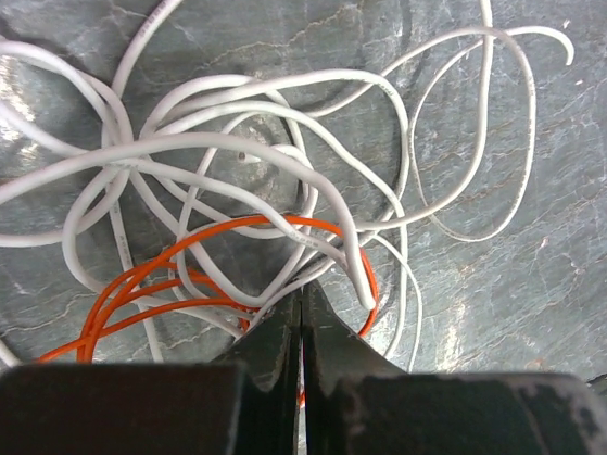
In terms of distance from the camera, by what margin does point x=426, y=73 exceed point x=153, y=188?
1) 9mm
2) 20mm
2) 20mm
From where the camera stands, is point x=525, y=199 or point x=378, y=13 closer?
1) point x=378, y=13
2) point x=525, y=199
1) point x=378, y=13
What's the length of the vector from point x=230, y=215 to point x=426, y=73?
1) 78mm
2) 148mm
1) 78mm
